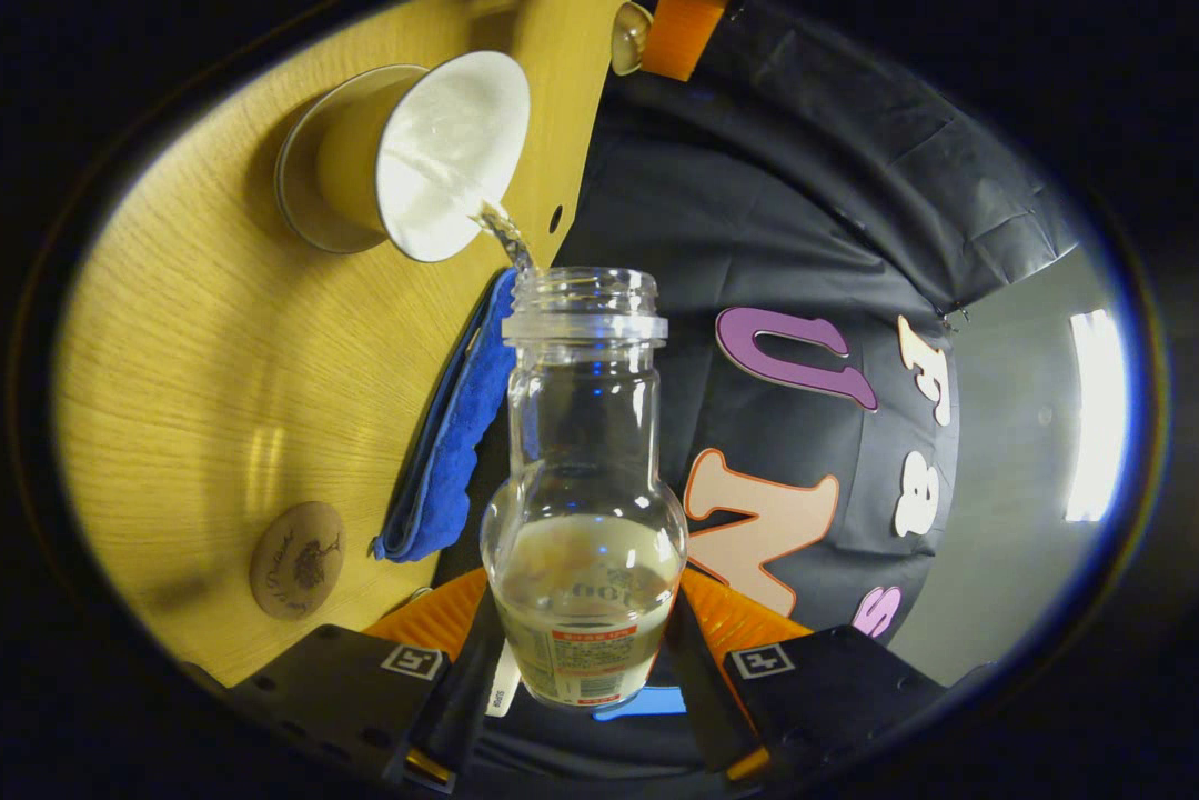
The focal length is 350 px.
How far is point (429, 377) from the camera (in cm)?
28.6
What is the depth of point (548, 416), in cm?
8.9
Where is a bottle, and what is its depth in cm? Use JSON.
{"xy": [583, 477], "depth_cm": 9.1}
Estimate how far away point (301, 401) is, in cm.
13.4
